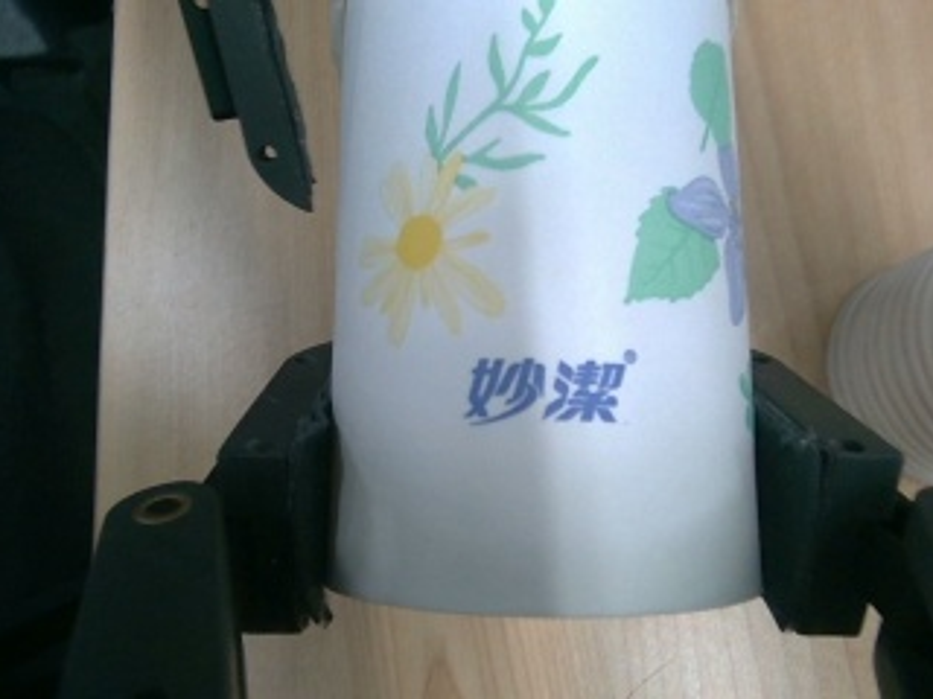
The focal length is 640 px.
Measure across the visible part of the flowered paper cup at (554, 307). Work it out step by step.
True size ~ 5.0 cm
Edge pixels: (336, 307), (744, 307)
Apparent size = 744 - 336 = 408 px
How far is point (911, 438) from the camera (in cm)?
17.2
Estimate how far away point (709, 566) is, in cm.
7.0
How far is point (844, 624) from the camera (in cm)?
7.2
